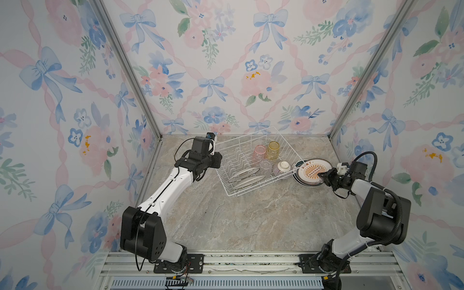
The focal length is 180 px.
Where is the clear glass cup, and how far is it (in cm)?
(264, 169), 93.2 cm
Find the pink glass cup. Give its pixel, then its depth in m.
(260, 153), 0.988 m
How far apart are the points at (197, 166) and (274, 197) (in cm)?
52.2
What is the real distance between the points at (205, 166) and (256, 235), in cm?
41.4
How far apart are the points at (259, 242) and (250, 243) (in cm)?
4.3
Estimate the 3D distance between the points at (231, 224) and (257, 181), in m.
0.254
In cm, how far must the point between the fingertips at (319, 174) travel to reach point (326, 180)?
9.4
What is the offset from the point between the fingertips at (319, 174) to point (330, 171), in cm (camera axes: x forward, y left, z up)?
-9.9, -0.6, 2.5
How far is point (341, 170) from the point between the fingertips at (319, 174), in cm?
11.0
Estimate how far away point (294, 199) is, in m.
0.942
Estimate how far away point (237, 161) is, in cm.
107.2
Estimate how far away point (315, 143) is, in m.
1.190
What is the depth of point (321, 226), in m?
0.858
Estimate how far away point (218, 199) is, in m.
0.941
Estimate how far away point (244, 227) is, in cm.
85.2
